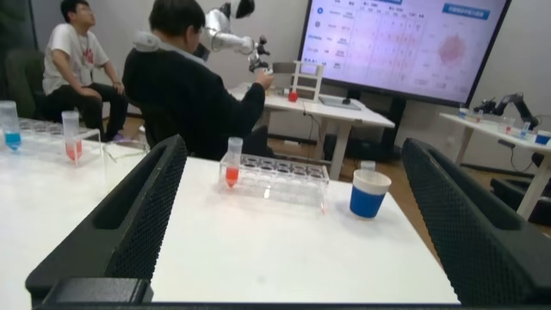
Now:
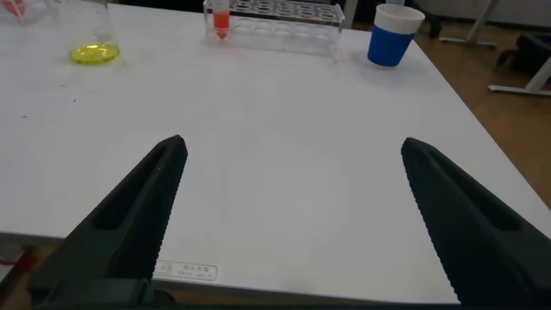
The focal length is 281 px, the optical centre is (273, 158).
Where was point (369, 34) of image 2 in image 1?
[350, 189]
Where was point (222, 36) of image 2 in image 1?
[231, 185]
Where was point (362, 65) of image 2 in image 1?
[345, 214]
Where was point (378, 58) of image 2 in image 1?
[358, 211]
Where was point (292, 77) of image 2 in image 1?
[286, 224]
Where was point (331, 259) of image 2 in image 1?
out of view
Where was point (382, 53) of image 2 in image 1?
[361, 208]
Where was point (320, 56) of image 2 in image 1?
[311, 205]
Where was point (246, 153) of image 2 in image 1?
[243, 297]
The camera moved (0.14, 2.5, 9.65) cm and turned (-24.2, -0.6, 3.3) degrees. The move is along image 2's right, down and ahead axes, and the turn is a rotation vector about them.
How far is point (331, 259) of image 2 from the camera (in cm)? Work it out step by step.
Match in image 1: out of view, so can't triangulate
Estimated depth ≈ 23.8 cm
